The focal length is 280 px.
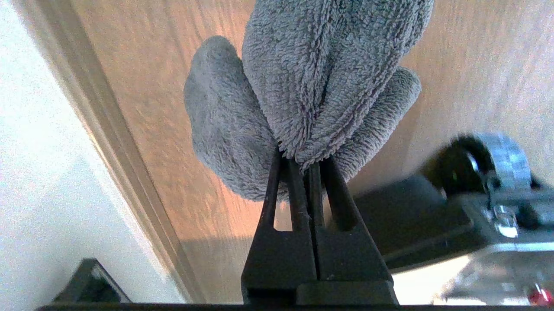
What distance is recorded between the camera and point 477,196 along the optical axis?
363mm

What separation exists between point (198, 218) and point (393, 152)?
43.4 centimetres

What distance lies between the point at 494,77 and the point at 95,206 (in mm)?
647

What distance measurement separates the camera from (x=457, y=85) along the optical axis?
0.450m

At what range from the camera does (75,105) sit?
1.221ft

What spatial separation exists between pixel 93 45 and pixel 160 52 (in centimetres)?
9.2

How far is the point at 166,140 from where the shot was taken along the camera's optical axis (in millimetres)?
497

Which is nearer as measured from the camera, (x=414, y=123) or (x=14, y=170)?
(x=14, y=170)

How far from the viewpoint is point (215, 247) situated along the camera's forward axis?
2.306 feet

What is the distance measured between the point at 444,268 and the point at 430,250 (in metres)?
0.023

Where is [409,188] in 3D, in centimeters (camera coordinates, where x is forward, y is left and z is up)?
(47.9, -22.5, -4.7)

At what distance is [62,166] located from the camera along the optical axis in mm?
357

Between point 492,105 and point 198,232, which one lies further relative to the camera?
point 198,232

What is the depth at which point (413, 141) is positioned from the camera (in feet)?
1.699

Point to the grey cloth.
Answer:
[303, 86]

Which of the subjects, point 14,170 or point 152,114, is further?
point 152,114

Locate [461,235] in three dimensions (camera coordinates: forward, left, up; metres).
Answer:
(0.323, -0.213, -0.086)

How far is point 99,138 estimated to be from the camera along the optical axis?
0.412 m
